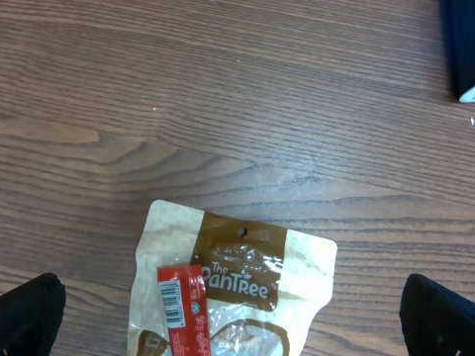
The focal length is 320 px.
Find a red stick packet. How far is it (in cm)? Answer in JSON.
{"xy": [181, 283], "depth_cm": 23.1}
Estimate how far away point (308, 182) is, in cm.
27.0
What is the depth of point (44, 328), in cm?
8.6
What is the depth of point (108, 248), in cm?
26.2
